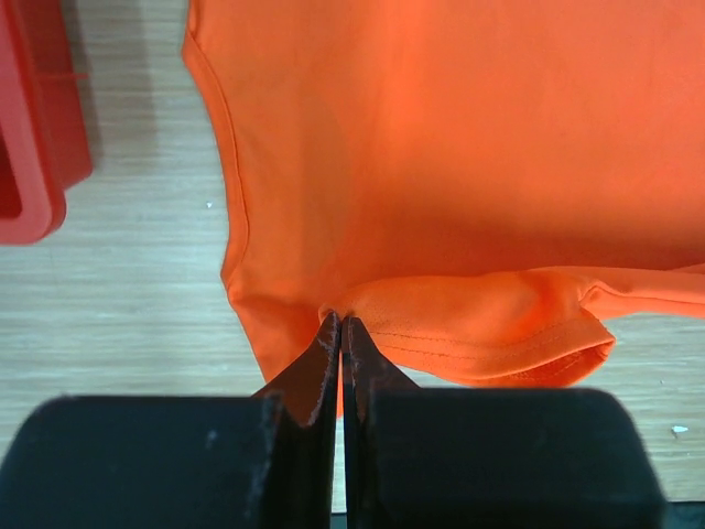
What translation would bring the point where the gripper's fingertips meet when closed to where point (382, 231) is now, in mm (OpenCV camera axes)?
(23, -41, 136)

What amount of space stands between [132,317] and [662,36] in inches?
15.16

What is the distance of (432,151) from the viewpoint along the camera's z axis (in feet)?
0.877

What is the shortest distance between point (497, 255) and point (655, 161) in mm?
117

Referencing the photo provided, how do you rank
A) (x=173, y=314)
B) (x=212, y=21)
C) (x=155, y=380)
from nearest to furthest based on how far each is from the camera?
(x=212, y=21), (x=173, y=314), (x=155, y=380)

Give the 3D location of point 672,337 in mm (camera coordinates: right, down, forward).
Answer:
(253, 56, 339)

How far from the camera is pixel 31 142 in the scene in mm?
186

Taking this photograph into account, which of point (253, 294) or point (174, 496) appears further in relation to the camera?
point (253, 294)

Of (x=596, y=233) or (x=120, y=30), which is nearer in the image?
(x=120, y=30)

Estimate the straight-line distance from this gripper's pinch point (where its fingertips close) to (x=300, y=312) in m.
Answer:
0.153

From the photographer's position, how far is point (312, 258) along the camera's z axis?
28.8 centimetres

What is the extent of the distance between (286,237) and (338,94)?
0.094 m

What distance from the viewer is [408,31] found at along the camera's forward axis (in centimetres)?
24.1

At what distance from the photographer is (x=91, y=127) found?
0.841 feet

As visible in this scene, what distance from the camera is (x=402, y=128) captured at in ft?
0.856

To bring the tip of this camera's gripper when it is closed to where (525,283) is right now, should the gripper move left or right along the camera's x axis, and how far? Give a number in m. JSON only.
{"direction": "right", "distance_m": 0.095}

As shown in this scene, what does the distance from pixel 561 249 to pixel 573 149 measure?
68 mm

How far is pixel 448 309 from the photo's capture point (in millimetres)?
209

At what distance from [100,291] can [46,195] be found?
123mm

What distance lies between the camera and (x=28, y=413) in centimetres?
34.2

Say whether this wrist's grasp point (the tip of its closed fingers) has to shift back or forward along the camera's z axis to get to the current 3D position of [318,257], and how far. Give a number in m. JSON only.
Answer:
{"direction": "forward", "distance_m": 0.139}

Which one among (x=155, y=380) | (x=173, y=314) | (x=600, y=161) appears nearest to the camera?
(x=600, y=161)

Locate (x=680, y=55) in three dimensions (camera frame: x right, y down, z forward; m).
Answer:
(0.194, -0.125, 0.254)

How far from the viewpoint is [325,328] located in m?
0.124

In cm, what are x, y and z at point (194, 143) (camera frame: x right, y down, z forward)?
(-9.7, -7.5, 26.4)

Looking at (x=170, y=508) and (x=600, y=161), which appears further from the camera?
(x=600, y=161)

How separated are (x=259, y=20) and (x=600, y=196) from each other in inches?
9.47
